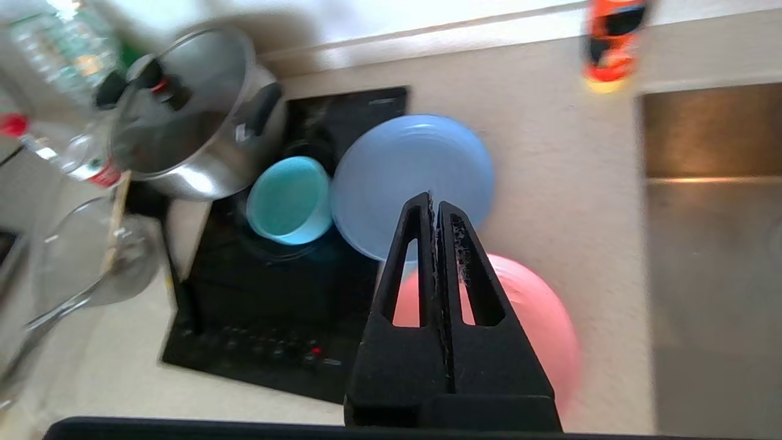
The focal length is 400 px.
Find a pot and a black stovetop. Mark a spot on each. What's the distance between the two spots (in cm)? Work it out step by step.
Pot: at (199, 126), depth ~ 55.0 cm
Black stovetop: at (267, 332), depth ~ 51.1 cm
Difference in the image plane ~ 29.6 cm
Depth difference = 55.0 - 51.1 = 3.9 cm
Total distance = sqrt(difference in the image plane**2 + depth difference**2) = sqrt(29.6**2 + 3.9**2) = 29.9 cm
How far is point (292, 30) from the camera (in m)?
0.60
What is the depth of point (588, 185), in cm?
43.1
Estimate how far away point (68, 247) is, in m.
0.65
